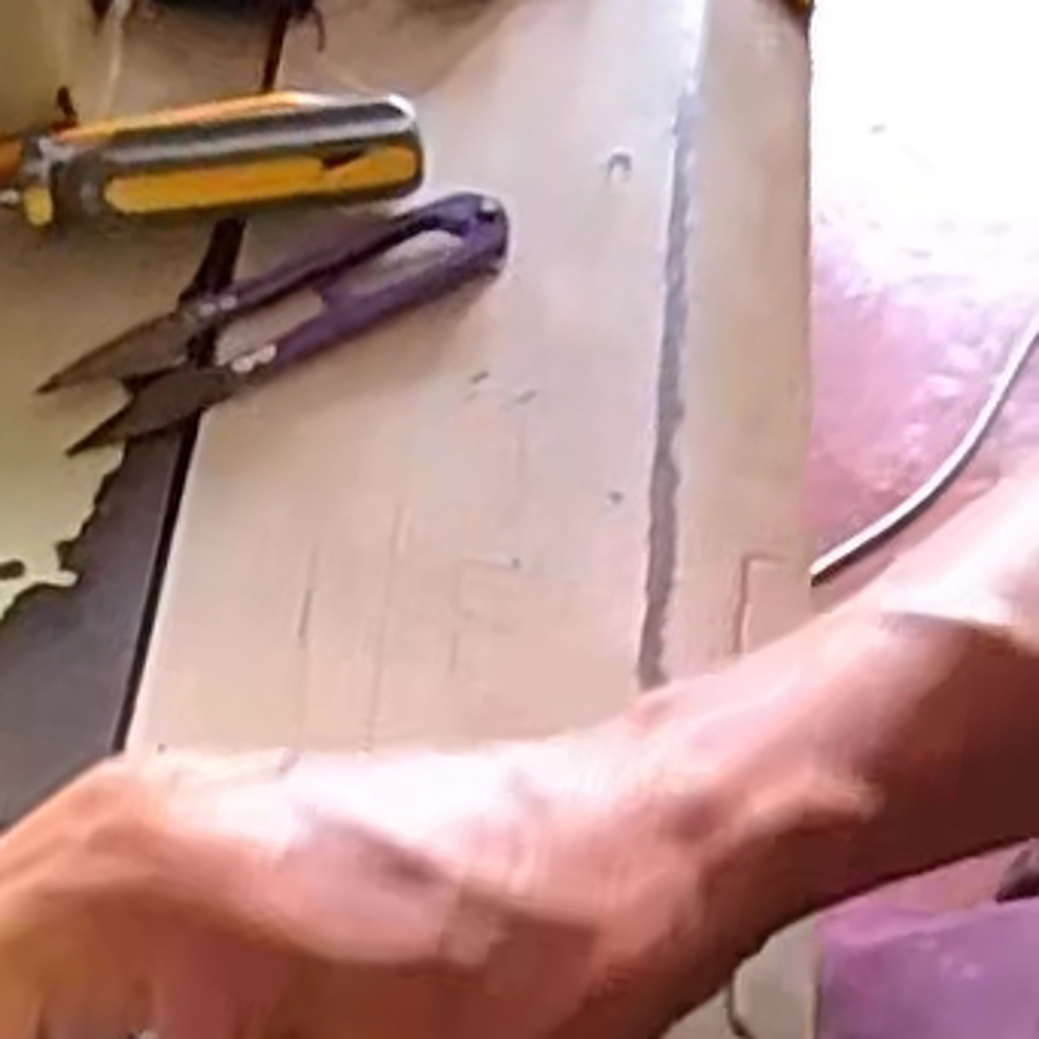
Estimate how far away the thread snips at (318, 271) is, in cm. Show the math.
Endpoints: (71, 447), (509, 235)
Real size ≈ 10.1 cm
Size in the image = sqrt((509 - 71)^2 + (447 - 235)^2) = 487 px
Focal length ≈ 1870 px
Depth = focal length * real size / size in the image = 1870 * 10.1 / 487 = 38.8 cm
